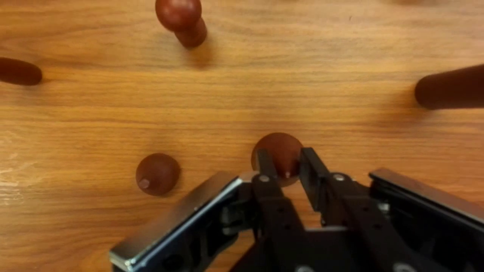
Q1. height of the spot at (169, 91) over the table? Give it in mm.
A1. The spot at (169, 91) is 0 mm above the table.

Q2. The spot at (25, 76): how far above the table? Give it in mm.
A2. The spot at (25, 76) is 15 mm above the table.

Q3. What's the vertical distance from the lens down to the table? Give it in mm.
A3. The camera is 229 mm above the table.

